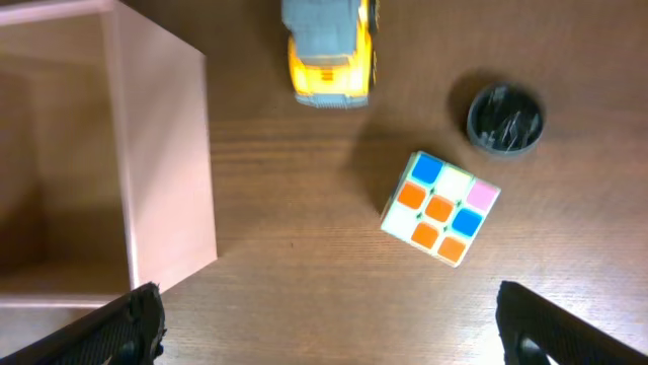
Say whether the multicoloured cube at pixel column 441, row 201 is less than 9cm from the pincer tips. True or false? -> false
